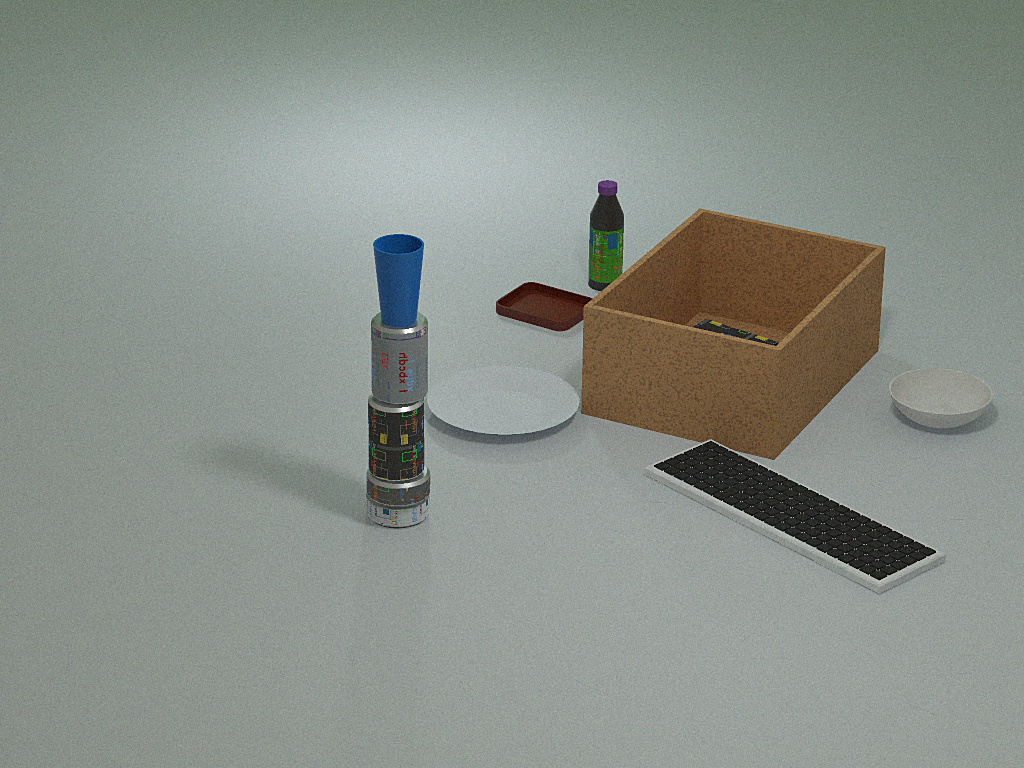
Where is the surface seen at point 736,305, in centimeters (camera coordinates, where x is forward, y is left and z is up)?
(477.7, -34.1, 11.9)

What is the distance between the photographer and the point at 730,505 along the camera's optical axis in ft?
13.899

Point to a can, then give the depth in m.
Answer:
(399, 361), 4.092 m

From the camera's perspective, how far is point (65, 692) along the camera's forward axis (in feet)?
12.532

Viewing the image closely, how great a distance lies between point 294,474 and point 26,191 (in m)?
1.109

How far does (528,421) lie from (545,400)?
0.068 metres

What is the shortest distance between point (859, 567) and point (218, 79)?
6.688 ft

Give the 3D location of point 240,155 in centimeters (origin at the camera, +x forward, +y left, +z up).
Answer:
(536.4, 46.4, 39.0)

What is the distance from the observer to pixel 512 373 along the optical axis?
4.584 m

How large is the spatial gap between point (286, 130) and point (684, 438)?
131.6 centimetres

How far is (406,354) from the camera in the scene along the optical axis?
4.089 m

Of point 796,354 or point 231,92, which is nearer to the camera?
point 796,354

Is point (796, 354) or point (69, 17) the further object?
point (69, 17)

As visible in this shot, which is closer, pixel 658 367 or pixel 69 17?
pixel 658 367

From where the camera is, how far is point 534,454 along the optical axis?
14.411 feet

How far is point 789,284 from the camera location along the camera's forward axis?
185.79 inches

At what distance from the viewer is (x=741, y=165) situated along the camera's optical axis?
535.1 cm

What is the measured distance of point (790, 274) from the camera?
4711 millimetres
